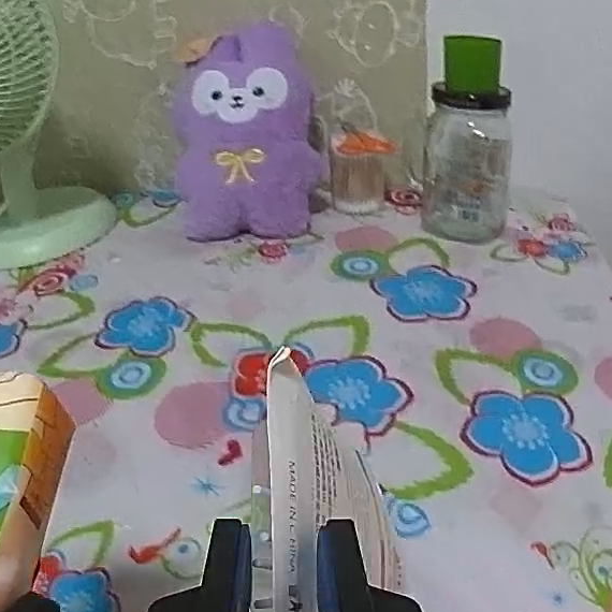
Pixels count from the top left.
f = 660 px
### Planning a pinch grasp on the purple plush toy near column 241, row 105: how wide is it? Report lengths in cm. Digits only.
12.4

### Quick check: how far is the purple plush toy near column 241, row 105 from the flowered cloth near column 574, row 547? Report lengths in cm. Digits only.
47.1

